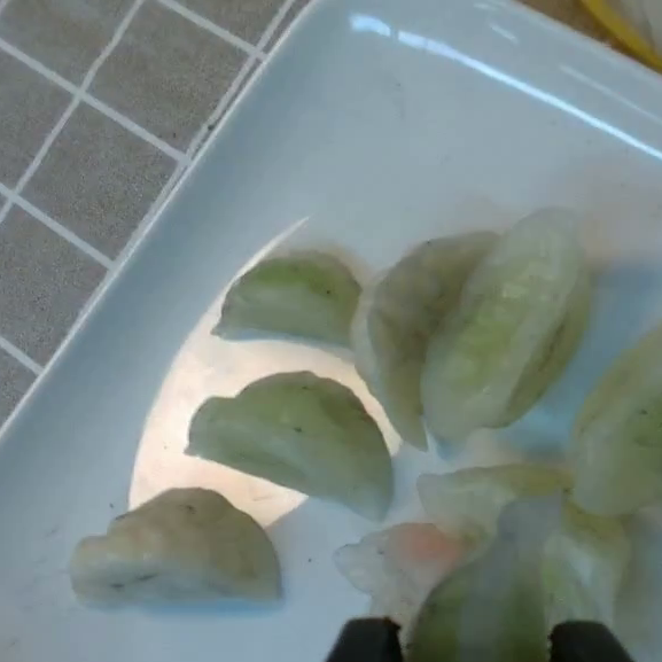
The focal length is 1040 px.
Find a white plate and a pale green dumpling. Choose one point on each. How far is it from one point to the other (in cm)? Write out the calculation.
White plate: pixel (436, 116), depth ≈ 30.1 cm
Pale green dumpling: pixel (294, 296), depth ≈ 28.8 cm
Offset across the image ≈ 6.7 cm
Depth offset = 30.1 − 28.8 = 1.3 cm
Distance = √(offset across the image² + depth offset²) = √(6.7² + 1.3²) = 6.8 cm
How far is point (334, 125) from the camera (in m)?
0.309
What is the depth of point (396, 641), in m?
0.109
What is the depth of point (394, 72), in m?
0.303
